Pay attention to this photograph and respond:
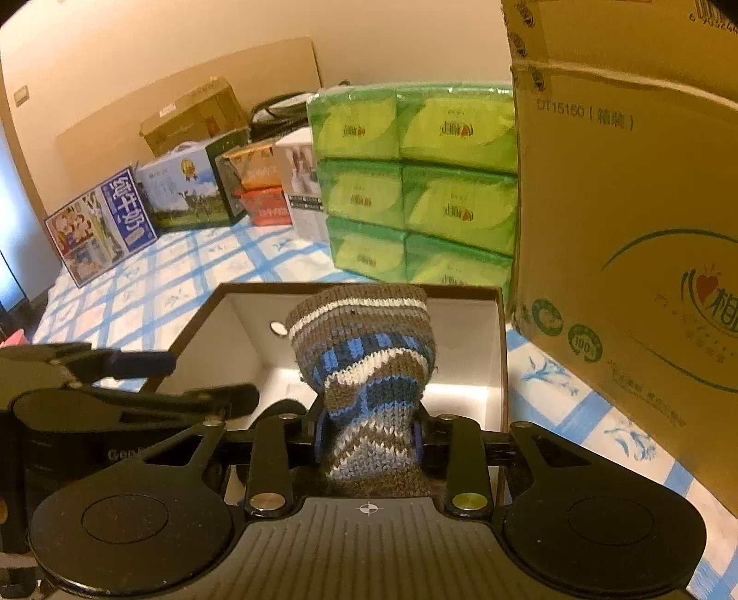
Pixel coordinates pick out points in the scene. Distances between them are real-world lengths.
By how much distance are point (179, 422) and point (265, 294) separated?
0.624ft

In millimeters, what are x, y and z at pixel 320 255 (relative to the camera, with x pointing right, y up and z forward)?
(-76, 98, 537)

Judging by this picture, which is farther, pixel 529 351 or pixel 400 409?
pixel 529 351

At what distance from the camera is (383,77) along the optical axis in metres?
1.084

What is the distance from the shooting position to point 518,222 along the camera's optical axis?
287 millimetres

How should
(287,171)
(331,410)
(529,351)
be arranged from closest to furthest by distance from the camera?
(331,410) → (529,351) → (287,171)

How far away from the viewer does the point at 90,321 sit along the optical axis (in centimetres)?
53.7

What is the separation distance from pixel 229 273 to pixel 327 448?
0.515m

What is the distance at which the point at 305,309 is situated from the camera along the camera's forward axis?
0.178 m

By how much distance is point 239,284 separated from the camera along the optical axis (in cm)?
29.6

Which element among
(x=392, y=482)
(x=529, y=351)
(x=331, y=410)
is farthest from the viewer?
(x=529, y=351)

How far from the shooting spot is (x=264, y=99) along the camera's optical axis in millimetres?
1344

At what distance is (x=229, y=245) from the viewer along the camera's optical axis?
25.29 inches

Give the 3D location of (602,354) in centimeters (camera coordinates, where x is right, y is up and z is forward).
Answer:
(20.2, -3.2, 24.8)

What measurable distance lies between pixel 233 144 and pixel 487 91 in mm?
626

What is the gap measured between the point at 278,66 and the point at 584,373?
173.7 centimetres

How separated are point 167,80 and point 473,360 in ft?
5.420

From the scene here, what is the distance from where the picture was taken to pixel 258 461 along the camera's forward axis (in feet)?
0.252

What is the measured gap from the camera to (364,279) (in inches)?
18.73

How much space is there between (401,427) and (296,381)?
25.7 centimetres

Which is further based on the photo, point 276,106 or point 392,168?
point 276,106

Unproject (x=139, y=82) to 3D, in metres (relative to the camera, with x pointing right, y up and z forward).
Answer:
(-1.032, 1.052, 1.013)

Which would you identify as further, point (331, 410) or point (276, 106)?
point (276, 106)
